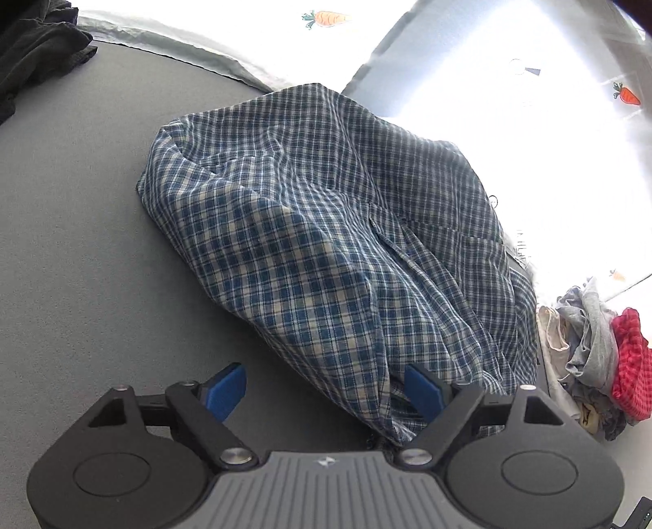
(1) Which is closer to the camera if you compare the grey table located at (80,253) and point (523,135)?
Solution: the grey table located at (80,253)
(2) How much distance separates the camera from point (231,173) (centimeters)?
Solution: 23.5 cm
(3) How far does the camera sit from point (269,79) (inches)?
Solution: 13.9 in
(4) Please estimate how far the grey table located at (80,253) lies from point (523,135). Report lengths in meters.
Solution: 0.572 m
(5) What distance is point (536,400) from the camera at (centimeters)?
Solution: 7.6 cm
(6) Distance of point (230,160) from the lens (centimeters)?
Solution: 24.6 cm
